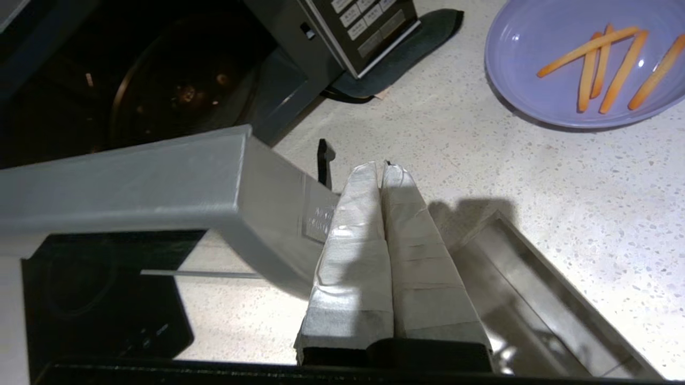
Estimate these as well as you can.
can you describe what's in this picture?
a gripper with two taped fingers is over a speckled white counter, with an open microwave on the left, a purple dish of fries at the top right and part of a metal sink at the bottom right.

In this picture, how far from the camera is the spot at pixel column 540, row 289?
0.312 m

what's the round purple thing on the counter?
it's a plate or shallow bowl.

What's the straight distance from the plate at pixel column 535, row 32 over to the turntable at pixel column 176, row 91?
0.483 m

